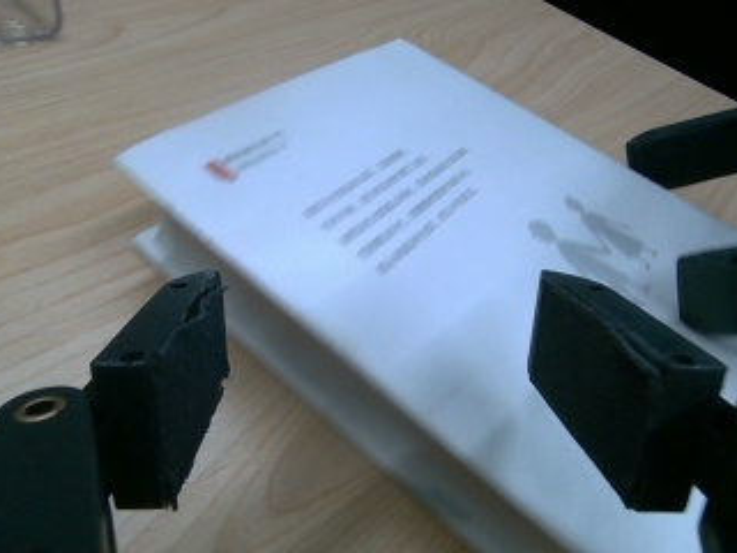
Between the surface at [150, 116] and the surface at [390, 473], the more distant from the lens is the surface at [150, 116].
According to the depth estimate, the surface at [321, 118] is 7 inches from the camera.
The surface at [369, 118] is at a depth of 7 inches.
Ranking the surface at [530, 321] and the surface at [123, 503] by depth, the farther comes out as the surface at [530, 321].
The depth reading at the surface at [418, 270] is 5 inches.
